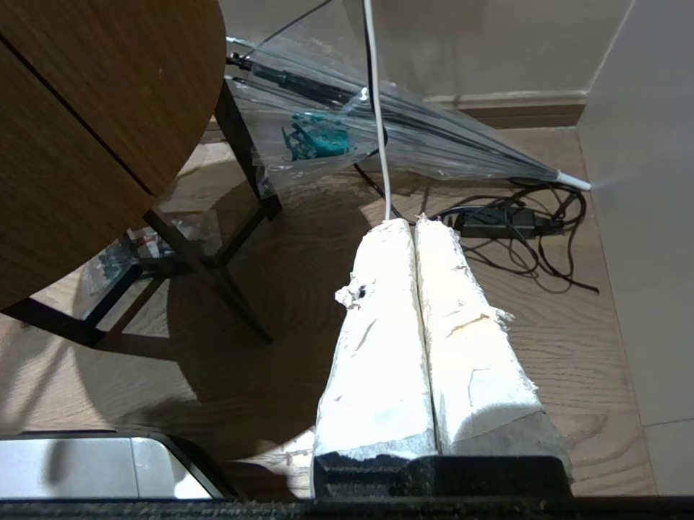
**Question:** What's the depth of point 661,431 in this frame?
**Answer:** 0.574 m

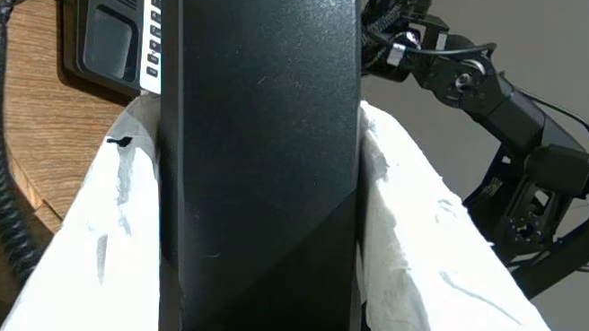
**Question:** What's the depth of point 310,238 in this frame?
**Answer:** 0.100 m

